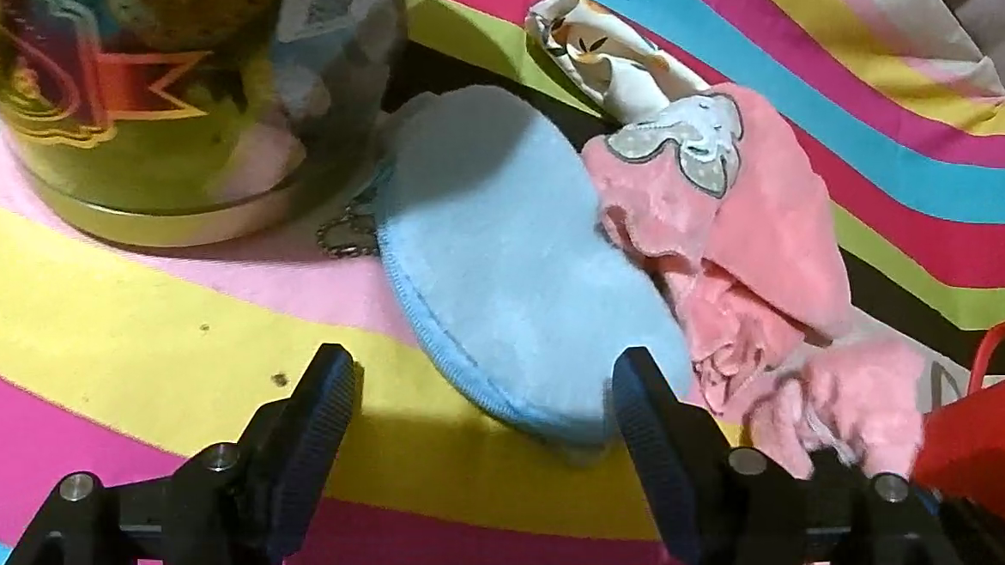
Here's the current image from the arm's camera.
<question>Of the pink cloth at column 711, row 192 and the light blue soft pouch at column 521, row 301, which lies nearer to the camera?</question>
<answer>the light blue soft pouch</answer>
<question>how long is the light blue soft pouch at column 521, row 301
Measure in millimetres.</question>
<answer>about 115 mm</answer>
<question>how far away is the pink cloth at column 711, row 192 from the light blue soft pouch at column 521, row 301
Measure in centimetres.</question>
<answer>about 8.8 cm</answer>
